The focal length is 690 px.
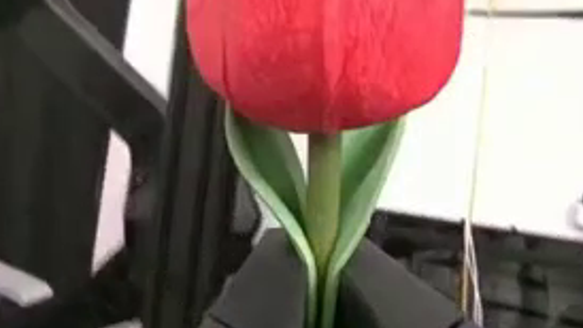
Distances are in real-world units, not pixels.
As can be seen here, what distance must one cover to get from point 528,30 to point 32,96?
2.07 meters

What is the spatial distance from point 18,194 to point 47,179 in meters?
0.11

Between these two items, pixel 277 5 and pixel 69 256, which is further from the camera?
pixel 69 256

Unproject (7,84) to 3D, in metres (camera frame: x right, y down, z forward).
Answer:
(-0.906, -0.255, 2.154)

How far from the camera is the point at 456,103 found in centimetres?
314.1

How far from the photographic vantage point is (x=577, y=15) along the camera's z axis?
295.7cm

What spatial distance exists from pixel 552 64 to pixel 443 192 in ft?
2.38

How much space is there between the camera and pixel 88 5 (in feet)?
7.48

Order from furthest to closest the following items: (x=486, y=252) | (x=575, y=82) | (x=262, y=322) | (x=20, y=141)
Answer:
(x=486, y=252) → (x=575, y=82) → (x=20, y=141) → (x=262, y=322)

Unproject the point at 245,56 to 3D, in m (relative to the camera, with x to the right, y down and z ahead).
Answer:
(-0.006, -0.013, 0.084)

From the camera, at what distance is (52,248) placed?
2.32 m

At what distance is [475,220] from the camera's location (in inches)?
122.45

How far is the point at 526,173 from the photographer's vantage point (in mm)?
3008

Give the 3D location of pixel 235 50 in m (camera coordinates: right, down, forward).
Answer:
(-0.007, -0.014, 0.084)

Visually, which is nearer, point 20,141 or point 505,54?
point 20,141

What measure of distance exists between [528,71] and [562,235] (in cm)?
71.3

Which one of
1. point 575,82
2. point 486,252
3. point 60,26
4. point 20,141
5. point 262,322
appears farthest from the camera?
point 486,252

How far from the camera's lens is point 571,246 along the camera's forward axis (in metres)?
2.99

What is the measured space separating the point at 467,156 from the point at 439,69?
123.32 inches

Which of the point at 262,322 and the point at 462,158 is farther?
the point at 462,158

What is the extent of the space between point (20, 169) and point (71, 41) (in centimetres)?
189.4

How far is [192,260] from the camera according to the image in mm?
364

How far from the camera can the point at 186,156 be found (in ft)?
1.18
